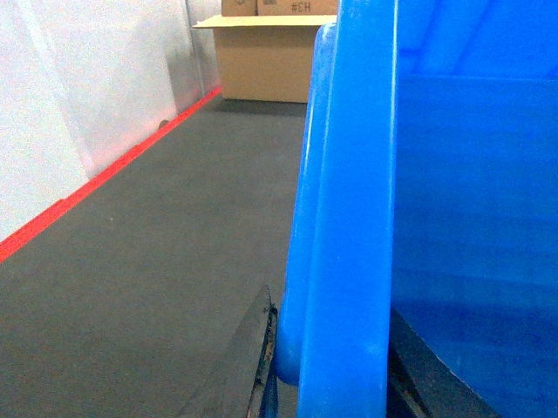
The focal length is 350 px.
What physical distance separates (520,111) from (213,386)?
0.963 ft

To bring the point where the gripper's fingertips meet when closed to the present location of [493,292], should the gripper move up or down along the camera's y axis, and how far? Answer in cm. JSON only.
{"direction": "down", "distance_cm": 2.6}

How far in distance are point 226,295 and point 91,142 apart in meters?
0.57

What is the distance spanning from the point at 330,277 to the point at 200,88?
1.26 metres

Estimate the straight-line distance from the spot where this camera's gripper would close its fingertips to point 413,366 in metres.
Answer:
0.03

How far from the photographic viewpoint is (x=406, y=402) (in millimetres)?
72

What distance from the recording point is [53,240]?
1.947 feet

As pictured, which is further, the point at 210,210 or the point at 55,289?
the point at 210,210

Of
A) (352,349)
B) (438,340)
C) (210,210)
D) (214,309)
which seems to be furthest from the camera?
(210,210)

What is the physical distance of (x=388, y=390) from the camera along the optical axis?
77mm

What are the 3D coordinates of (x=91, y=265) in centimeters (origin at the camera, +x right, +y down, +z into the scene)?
(-30.1, 7.5, 53.4)

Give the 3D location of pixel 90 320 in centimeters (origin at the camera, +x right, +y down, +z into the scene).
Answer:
(-25.3, 13.3, 44.6)

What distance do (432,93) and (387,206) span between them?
239mm

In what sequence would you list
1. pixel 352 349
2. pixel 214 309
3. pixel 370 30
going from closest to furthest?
pixel 352 349 → pixel 370 30 → pixel 214 309

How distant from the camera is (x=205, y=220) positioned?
0.62 meters

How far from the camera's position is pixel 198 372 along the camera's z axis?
1.250ft

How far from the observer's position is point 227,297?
46.5 centimetres

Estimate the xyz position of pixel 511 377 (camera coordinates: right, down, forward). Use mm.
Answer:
(132, 95, 206)

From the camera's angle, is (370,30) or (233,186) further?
(233,186)

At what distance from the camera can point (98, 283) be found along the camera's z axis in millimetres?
500

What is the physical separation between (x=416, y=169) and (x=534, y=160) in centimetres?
8.4

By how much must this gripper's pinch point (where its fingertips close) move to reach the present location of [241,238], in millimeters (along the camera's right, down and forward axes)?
(-83, 13, 468)

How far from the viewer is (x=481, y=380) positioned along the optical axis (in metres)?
0.20

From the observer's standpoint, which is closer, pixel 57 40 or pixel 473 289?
pixel 473 289

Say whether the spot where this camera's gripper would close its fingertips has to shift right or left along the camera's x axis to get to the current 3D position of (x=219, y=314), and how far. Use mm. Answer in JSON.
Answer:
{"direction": "left", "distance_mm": 95}

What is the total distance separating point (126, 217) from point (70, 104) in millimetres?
310

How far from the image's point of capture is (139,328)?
17.00 inches
